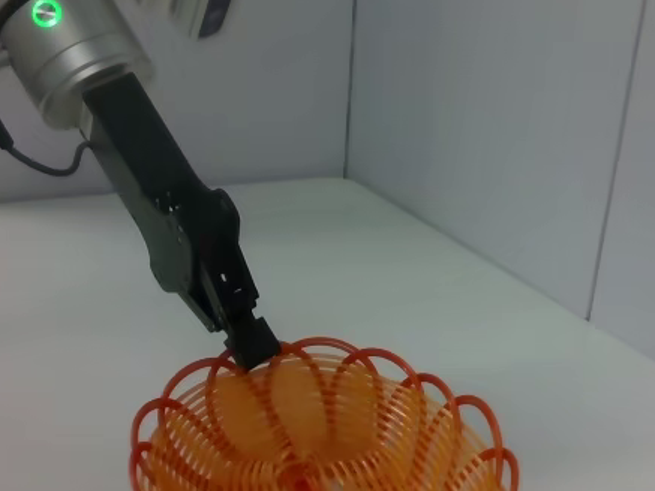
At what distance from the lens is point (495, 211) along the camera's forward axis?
2.352 ft

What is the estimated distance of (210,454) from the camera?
1.347 feet

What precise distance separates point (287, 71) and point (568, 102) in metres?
0.352

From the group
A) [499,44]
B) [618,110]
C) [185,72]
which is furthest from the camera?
[185,72]

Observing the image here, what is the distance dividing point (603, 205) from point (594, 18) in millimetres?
122

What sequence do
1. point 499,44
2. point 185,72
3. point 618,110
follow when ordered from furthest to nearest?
point 185,72
point 499,44
point 618,110

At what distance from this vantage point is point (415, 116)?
32.05 inches

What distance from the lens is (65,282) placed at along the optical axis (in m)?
0.660

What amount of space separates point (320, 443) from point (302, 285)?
0.834ft

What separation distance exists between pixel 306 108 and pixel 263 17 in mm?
102

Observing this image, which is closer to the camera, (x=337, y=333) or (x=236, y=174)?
(x=337, y=333)

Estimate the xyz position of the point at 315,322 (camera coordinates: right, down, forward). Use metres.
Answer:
(-0.008, 0.052, 0.609)

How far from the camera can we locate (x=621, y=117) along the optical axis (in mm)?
575

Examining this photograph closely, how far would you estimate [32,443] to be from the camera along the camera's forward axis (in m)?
0.459

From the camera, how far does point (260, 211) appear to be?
83.5cm

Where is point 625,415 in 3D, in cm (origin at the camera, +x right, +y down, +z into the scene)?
(16.8, 9.6, 50.9)

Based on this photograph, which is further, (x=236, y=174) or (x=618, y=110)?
(x=236, y=174)

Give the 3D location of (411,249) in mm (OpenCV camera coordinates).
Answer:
(70, 3, 758)

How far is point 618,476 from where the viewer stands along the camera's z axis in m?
0.450

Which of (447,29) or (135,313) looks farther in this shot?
(447,29)

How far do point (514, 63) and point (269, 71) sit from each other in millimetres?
295

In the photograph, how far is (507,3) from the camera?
67.2cm

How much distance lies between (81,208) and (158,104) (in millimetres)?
123
